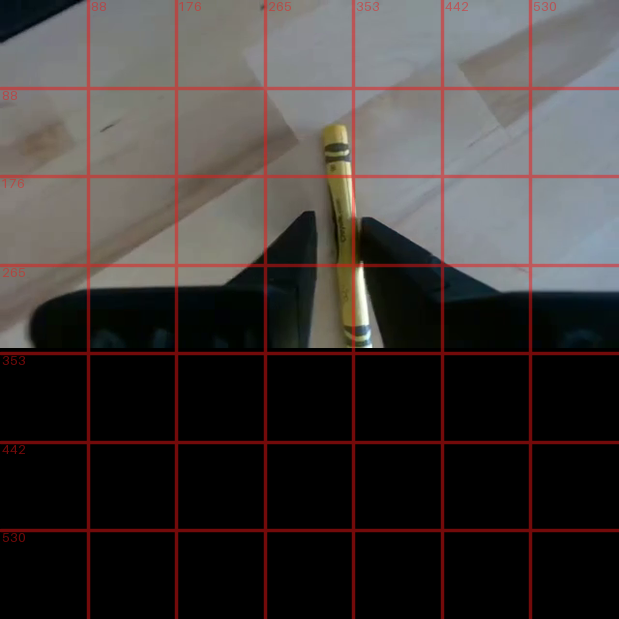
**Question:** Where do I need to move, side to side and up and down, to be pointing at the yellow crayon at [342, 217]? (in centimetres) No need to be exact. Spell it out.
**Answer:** Zero centimetres to the left; one centimetre up.

